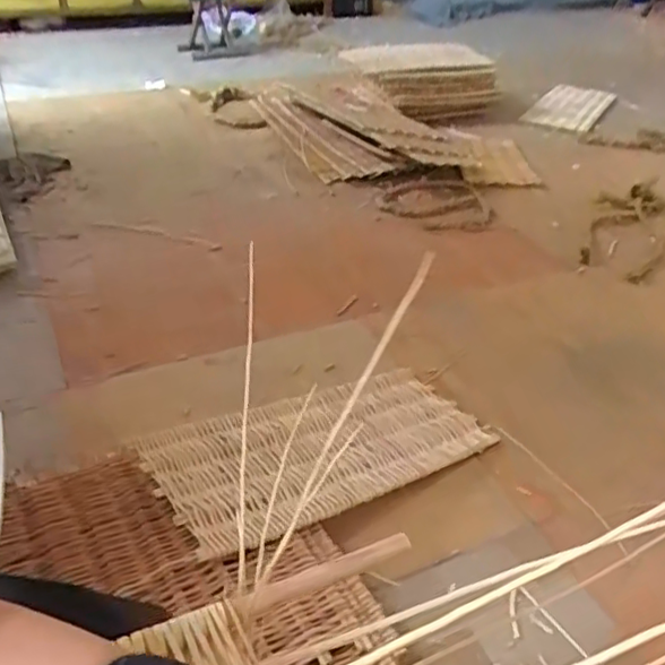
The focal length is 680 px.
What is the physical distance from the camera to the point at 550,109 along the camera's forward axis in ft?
7.332

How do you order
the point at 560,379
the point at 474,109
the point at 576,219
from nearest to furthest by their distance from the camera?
the point at 560,379 < the point at 576,219 < the point at 474,109

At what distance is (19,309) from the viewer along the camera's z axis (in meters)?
1.319

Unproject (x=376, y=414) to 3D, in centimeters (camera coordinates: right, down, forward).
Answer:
(7.3, 13.7, 112.8)

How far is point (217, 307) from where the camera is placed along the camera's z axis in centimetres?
145.9

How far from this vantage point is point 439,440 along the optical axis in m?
1.113

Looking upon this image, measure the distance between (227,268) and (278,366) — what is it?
37.5cm

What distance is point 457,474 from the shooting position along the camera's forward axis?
3.477 feet

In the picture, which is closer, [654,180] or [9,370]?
[9,370]

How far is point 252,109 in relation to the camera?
7.456 ft

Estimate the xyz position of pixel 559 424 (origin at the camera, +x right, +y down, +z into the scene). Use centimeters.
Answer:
(39.9, 16.2, 119.1)

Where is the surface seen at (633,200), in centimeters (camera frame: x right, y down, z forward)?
(77.2, -33.7, 173.3)

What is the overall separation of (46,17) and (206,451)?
7.103 ft

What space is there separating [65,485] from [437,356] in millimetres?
669

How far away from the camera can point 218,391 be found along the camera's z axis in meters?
1.264

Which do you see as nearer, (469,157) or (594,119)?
(469,157)

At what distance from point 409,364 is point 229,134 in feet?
3.556

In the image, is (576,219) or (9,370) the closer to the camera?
(9,370)

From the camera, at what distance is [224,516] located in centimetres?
85.8

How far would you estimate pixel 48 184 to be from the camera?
65.81 inches

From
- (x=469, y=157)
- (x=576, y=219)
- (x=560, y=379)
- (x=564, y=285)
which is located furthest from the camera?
(x=469, y=157)

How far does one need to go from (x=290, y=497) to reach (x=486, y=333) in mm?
576

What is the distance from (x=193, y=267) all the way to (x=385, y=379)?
60.1 centimetres
